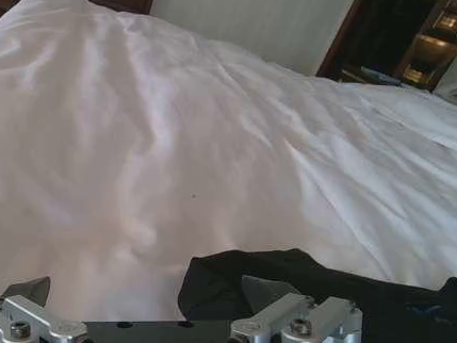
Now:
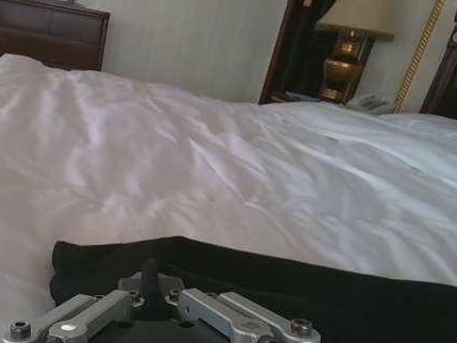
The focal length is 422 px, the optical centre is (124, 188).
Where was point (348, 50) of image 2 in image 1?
[450, 25]
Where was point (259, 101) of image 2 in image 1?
[322, 73]
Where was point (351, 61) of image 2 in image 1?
[449, 39]
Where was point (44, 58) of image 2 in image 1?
out of view
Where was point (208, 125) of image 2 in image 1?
[300, 115]
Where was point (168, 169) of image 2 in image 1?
[270, 204]
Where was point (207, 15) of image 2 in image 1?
out of view
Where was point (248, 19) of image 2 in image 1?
out of view
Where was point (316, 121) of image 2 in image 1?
[420, 119]
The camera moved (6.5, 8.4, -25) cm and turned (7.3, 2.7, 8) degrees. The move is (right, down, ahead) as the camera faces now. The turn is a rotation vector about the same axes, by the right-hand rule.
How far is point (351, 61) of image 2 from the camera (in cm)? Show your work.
In image 1: (449, 39)
Lens distortion: small
Without the rotation = (449, 39) rotated by (-7.3, -2.7, -8) degrees = (388, 62)
Shift in x = 388 - 351 = 37 px
Pixels from centre = 388 - 124 = 264 px
Depth = (focal length * move right - pixels from centre * move ahead) / shift = (422 * 6.5 - 264 * (-25)) / 37 = (2743 - (-6600)) / 37 = 9343 / 37 = 252.5 cm
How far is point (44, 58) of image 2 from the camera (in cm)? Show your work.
In image 1: out of view, so can't triangulate
Depth ≈ 297.7 cm
